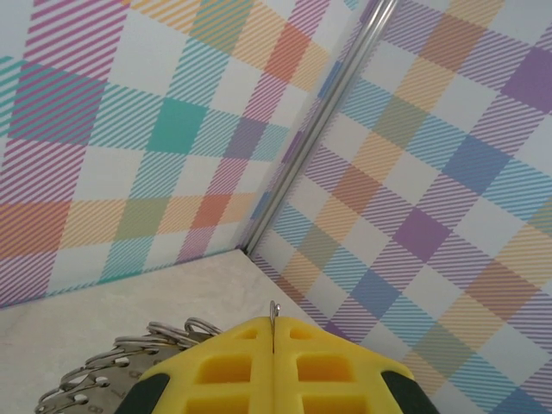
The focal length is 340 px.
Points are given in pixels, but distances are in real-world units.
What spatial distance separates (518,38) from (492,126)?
0.518 feet

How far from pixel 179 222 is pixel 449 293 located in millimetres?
576

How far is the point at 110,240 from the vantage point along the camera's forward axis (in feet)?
1.87

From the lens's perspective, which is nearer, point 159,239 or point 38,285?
point 38,285

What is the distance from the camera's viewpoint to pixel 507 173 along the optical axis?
2.079 ft

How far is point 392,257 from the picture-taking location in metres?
0.76

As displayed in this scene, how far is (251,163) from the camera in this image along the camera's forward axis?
0.75 meters

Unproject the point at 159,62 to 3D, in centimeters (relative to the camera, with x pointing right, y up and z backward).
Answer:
(-14.8, 19.2, -44.4)

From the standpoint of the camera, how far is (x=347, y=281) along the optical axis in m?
0.82

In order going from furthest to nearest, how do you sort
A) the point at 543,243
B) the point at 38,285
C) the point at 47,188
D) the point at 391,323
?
the point at 391,323 > the point at 543,243 > the point at 38,285 > the point at 47,188

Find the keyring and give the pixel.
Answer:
(103, 373)

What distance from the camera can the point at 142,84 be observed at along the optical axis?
446mm

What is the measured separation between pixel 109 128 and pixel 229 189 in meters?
0.33

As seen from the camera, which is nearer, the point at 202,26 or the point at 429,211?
the point at 202,26

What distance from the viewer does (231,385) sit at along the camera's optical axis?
60 millimetres

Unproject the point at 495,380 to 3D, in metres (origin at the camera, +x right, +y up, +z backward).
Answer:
(0.444, -0.342, -0.664)

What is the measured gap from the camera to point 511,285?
642 mm

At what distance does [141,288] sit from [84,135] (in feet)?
1.02
